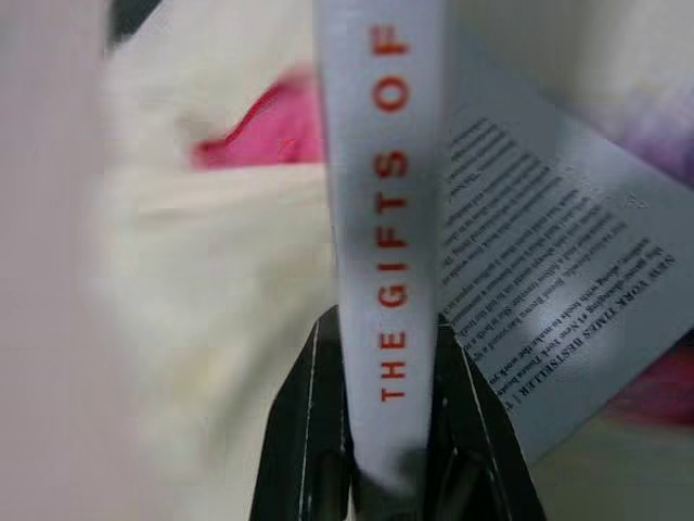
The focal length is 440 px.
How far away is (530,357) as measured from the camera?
108 mm

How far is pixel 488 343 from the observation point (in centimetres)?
11.2

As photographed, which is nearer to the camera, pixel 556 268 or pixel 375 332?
pixel 375 332

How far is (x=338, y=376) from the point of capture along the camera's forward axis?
7.4 centimetres

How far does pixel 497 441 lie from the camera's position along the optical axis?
2.63 inches

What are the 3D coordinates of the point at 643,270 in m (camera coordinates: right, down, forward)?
(0.072, 0.003, 0.109)

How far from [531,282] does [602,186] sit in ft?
0.111

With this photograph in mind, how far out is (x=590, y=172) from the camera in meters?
0.122

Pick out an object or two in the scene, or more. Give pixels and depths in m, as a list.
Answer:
- book (389, 217): 0.057 m

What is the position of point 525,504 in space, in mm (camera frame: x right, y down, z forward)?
(24, 33, 60)

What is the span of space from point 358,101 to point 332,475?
0.051m

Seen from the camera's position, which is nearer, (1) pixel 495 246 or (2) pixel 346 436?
(2) pixel 346 436

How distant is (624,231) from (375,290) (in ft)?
0.287

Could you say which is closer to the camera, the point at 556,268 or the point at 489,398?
the point at 489,398

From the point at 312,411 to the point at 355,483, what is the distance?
0.57 inches

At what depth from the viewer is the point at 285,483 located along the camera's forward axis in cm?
6.1

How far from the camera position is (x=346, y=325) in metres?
0.061

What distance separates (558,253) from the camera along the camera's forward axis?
0.117 metres
